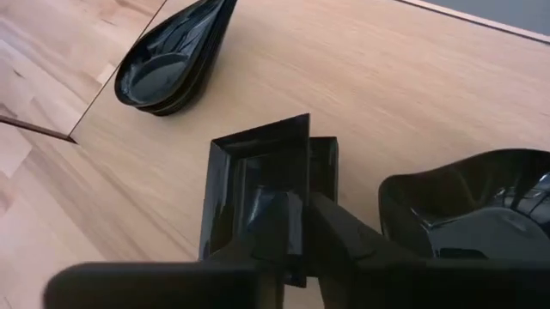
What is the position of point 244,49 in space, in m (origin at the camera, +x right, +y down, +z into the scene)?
(-0.020, -0.075, 0.195)

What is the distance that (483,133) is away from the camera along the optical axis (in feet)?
0.458

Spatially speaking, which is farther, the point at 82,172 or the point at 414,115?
the point at 82,172

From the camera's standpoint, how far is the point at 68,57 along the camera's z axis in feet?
1.051

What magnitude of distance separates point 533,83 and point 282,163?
0.437ft

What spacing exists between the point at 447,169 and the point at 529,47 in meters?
0.092

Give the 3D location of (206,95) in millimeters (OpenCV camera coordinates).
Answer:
(-46, -42, 194)

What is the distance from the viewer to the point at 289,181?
121 millimetres

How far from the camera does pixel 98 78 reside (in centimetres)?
29.7

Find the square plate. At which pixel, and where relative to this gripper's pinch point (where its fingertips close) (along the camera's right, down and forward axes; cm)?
[259, 184], offset (-1.7, -0.6, 2.0)

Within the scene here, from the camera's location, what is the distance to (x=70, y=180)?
270 millimetres

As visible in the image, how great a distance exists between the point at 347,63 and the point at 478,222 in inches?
4.33

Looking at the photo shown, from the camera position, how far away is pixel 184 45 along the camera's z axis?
0.175 metres

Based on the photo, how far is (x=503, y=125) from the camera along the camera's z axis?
0.138m

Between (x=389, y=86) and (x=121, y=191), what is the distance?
0.768 feet

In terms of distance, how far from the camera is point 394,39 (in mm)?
165

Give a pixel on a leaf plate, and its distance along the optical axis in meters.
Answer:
(464, 206), 0.107 meters

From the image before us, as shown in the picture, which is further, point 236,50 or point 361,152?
point 236,50

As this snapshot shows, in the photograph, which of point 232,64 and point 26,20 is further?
point 26,20
